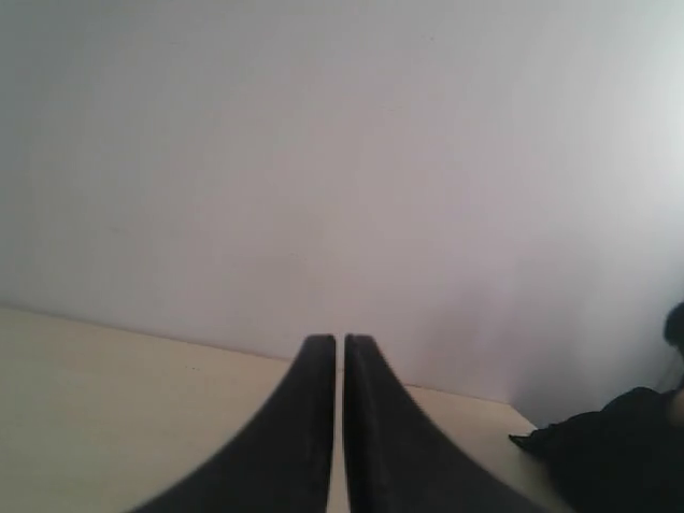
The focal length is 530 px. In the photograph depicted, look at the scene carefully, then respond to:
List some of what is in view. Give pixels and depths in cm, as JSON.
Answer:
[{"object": "blurred black mass", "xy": [611, 450], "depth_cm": 81.6}]

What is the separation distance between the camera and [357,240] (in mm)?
792

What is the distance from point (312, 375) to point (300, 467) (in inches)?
1.07

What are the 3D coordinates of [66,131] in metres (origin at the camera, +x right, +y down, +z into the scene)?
(-0.293, -0.133, 0.560)

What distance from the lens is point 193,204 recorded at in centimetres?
65.7

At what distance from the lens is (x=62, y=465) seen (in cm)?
44.0

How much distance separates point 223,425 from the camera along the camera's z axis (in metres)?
0.59

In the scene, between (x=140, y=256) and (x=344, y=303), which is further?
(x=344, y=303)

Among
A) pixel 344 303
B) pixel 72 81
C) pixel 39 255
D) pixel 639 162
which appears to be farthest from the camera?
pixel 639 162

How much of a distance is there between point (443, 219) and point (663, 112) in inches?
19.13

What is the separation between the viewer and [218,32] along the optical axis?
1.908 ft

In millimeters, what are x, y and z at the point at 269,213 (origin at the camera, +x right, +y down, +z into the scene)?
(-98, -58, 709)

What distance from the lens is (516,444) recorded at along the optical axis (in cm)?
94.5

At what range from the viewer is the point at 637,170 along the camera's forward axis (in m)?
1.00

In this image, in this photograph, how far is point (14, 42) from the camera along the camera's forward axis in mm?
506

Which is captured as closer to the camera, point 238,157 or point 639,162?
point 238,157

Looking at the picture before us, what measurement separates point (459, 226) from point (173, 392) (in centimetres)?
50.6

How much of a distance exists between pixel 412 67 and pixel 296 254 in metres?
0.30
